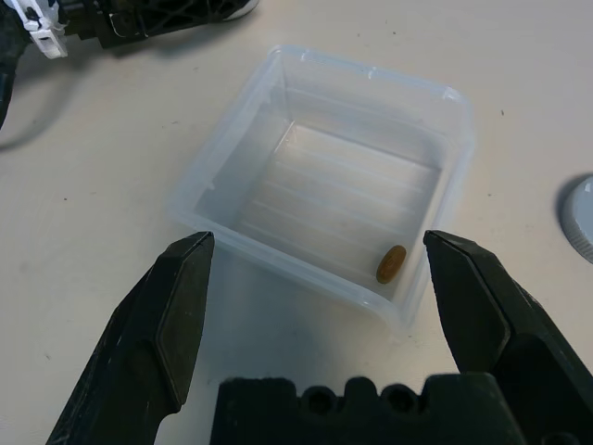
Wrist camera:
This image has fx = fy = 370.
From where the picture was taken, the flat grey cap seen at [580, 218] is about 13.5 cm away.
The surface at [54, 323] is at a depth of 15.3 cm.
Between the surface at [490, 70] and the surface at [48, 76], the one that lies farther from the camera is the surface at [48, 76].
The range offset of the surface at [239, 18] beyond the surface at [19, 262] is 6.8 cm.
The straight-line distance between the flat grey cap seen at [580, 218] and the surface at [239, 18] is 22.0 cm.
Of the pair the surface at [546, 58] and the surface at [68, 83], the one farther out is the surface at [68, 83].
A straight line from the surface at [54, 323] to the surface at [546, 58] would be 26.5 cm long.
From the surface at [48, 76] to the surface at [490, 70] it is 27.1 cm.
